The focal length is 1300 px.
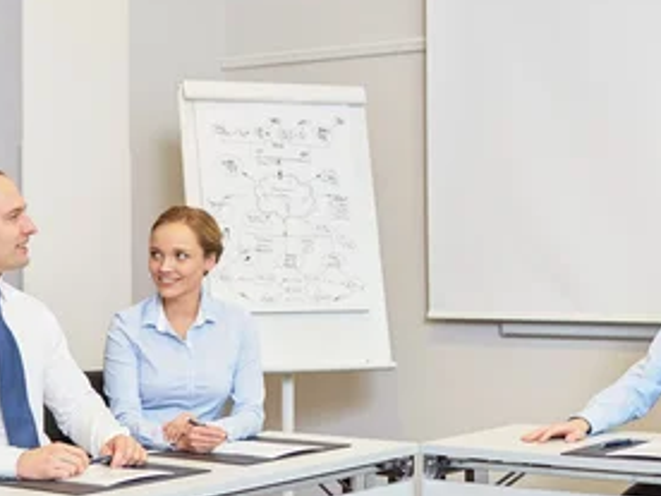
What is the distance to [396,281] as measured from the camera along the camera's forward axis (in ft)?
17.3

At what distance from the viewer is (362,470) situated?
10.3 ft

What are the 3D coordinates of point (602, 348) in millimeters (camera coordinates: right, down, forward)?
(993, 368, 4687)

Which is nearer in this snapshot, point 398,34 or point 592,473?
point 592,473

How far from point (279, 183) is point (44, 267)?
93cm

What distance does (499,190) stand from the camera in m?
4.88

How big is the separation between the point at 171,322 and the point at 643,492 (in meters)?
1.38

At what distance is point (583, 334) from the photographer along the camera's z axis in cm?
471

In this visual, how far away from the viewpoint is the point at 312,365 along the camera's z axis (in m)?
4.92

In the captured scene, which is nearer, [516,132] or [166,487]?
[166,487]

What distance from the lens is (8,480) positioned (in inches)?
107

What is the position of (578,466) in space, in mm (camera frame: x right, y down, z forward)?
(565, 498, 2923)

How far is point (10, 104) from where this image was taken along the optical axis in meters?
4.90

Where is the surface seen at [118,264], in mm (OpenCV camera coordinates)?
(-848, 69, 5358)

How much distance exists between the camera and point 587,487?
15.4ft

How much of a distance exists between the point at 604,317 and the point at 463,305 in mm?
625

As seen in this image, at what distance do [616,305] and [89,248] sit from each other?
207cm

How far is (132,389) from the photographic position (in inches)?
141

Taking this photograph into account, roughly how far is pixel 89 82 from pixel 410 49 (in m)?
1.27

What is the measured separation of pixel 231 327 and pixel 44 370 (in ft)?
1.95

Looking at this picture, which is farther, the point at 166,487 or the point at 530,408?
the point at 530,408
